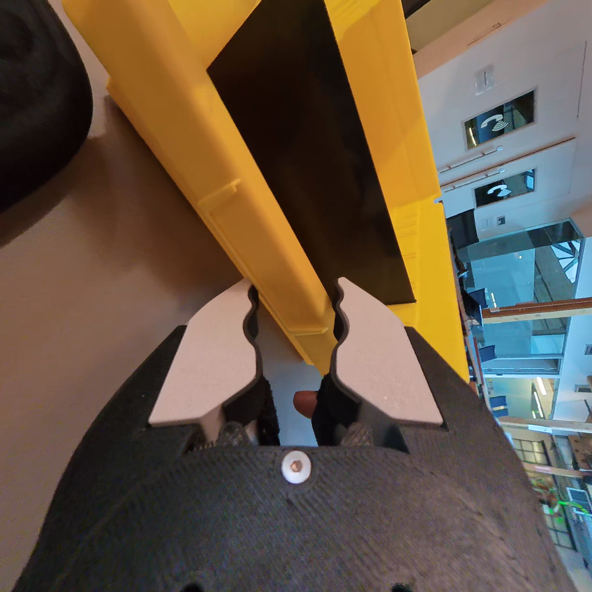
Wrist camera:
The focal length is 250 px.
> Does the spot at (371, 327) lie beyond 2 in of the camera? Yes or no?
yes
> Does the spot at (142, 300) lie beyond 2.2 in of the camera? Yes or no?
yes
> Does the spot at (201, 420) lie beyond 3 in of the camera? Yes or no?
no
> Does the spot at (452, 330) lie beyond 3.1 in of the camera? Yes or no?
yes
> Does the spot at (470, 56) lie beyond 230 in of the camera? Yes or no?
no
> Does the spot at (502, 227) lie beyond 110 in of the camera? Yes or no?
yes
